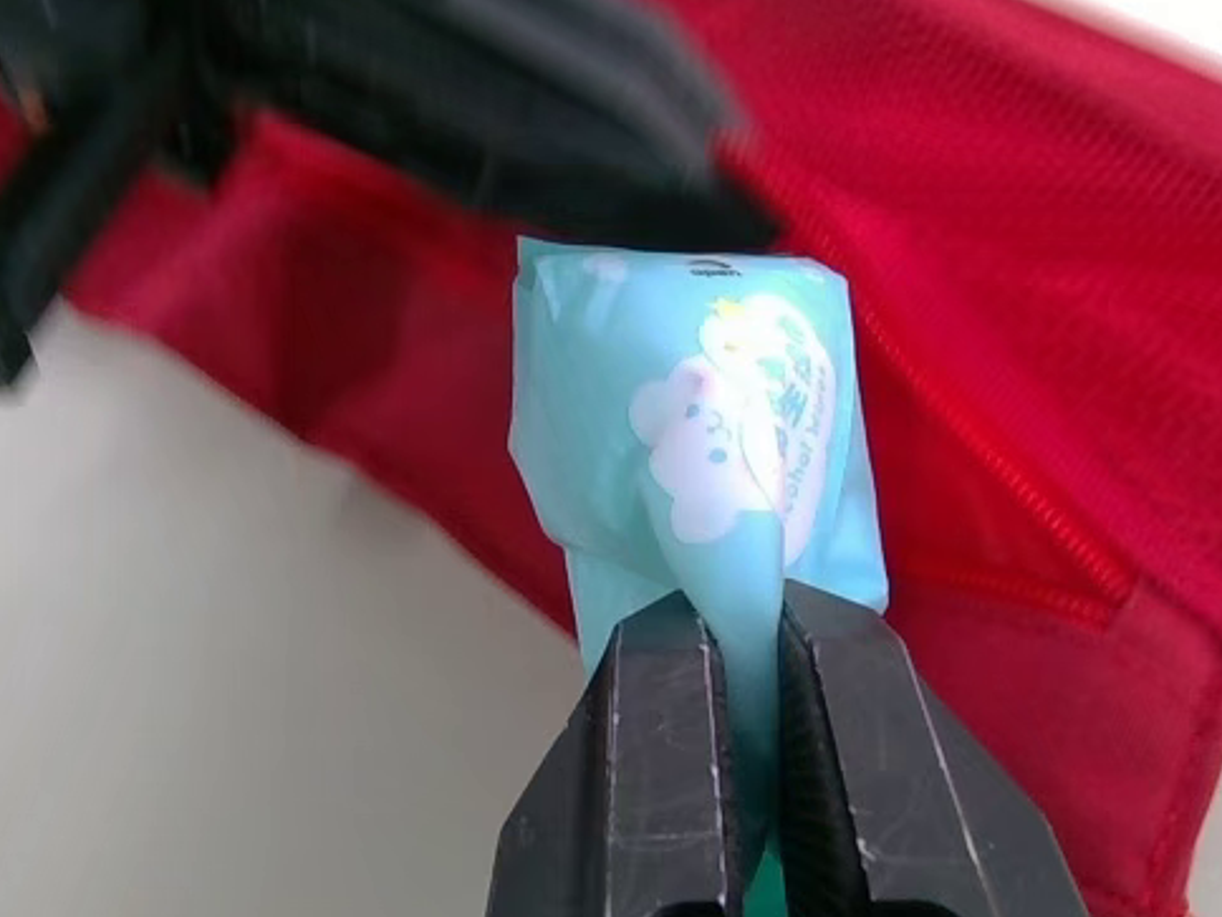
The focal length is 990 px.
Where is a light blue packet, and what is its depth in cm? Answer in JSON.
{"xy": [688, 423], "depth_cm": 9.2}
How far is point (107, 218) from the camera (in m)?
0.123
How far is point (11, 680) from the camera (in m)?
0.163
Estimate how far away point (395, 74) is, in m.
0.120
